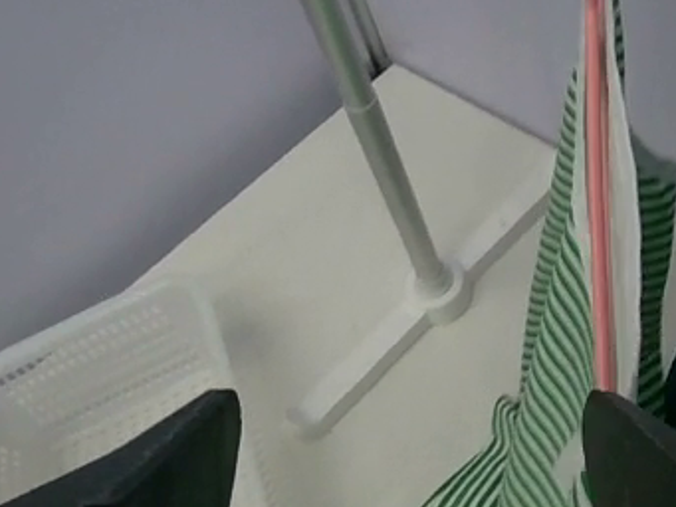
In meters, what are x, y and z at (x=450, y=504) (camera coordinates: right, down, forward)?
(0.089, 0.198, 0.597)

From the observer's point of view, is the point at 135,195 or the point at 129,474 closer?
the point at 129,474

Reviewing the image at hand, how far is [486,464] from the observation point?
23.80 inches

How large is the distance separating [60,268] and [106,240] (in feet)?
0.18

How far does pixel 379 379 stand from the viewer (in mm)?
691

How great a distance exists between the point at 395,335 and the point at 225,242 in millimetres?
257

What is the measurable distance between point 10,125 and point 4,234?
0.377 ft

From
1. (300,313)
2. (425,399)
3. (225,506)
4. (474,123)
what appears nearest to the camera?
(225,506)

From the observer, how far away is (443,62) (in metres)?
0.85

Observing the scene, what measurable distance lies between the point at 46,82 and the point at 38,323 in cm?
27.2

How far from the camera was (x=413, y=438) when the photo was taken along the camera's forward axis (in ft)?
2.12

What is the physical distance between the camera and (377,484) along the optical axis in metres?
0.63

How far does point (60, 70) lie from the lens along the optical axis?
2.492ft

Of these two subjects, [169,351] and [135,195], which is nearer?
[169,351]

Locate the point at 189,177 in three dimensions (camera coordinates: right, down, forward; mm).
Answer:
(-166, -85, 908)

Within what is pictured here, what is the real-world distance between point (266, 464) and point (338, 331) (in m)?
0.14

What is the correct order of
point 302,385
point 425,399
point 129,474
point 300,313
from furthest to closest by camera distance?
1. point 300,313
2. point 302,385
3. point 425,399
4. point 129,474

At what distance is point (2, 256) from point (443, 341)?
1.487ft

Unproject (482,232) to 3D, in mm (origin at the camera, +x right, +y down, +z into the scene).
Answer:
(138, -19, 732)

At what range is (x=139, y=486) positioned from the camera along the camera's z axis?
9.7 cm

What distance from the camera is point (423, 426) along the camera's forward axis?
649 millimetres

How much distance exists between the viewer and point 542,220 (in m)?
0.74
